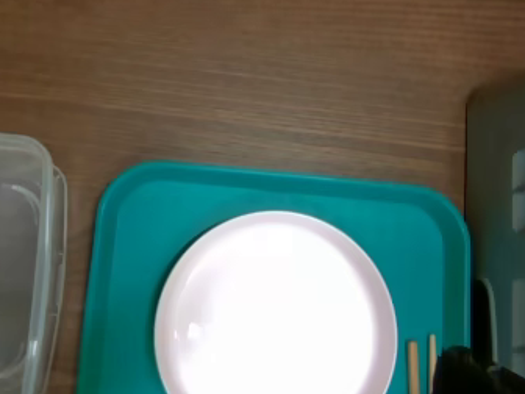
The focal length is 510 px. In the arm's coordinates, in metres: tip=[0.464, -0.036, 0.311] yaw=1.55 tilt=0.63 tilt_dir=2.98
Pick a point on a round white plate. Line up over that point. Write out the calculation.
Round white plate: pixel (277, 322)
Going straight down, the gripper lands at: (151, 293)
Gap right in the picture ≈ 0.098 m
Gap up in the picture ≈ -0.022 m
Picture right, in the arm's axes = (cos(yaw), sin(yaw)) = (cos(1.55), sin(1.55)) = (0.021, 1.000)
Picture up, in the arm's axes = (-sin(yaw), cos(yaw)) = (-1.000, 0.021)
Move = gap right × picture right + gap up × picture up = 0.098 × (0.021, 1.000) + (-0.022) × (-1.000, 0.021) = (0.024, 0.098) m
Goal = tip + move = (0.464, -0.036) + (0.024, 0.098) = (0.488, 0.062) m
Length of the move = √(0.024² + 0.098²) = 0.101 m
Lined up to begin with (within 0.02 m)? 0.101 ≥ 0.02, so no
